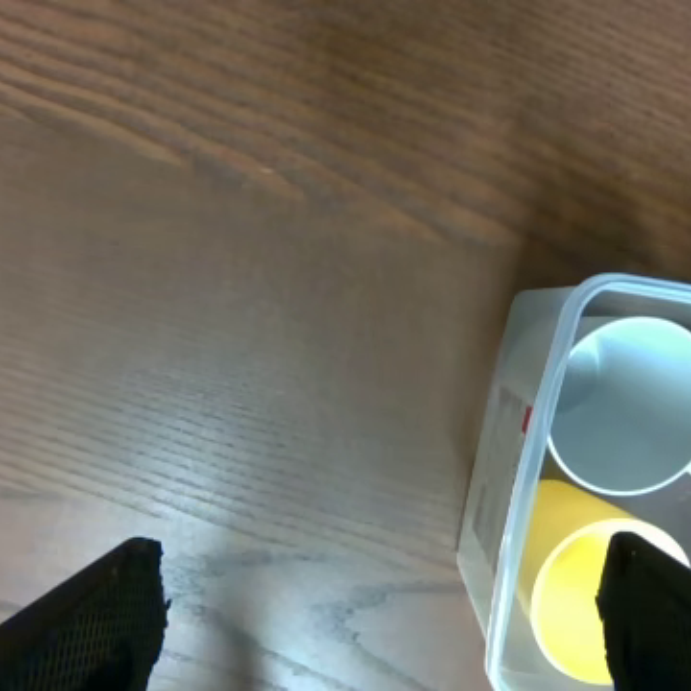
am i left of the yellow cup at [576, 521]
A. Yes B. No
A

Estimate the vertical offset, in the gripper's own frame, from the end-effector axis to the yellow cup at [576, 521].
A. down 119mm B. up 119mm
A

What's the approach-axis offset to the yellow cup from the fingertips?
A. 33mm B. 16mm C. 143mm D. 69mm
C

